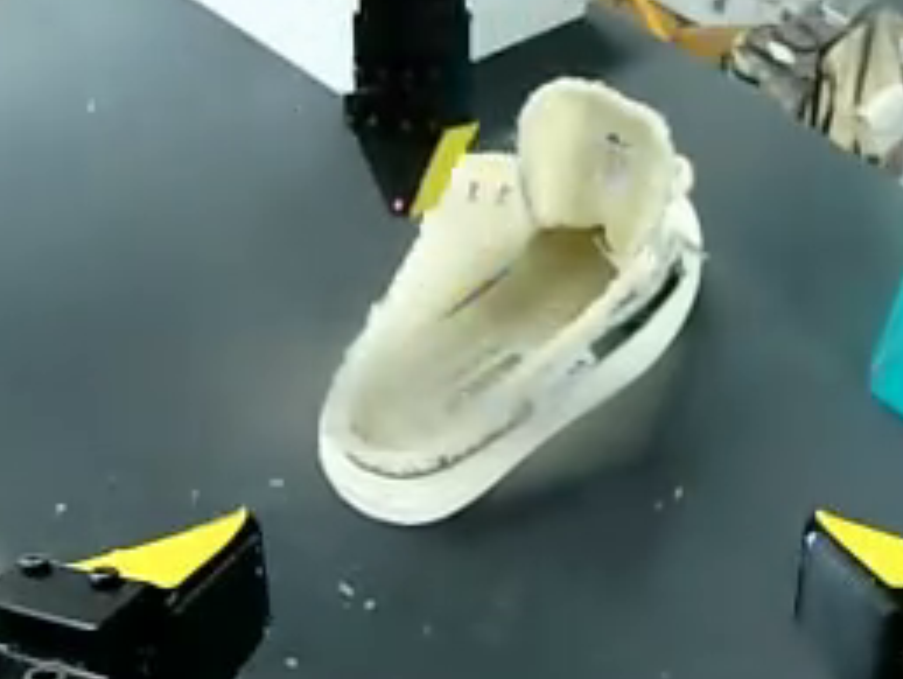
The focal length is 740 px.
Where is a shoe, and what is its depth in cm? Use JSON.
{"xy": [547, 281], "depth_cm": 36.4}
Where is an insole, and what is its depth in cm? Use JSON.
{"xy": [414, 404], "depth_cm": 30.9}
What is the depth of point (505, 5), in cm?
57.6
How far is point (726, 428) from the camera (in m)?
0.386
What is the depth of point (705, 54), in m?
2.195
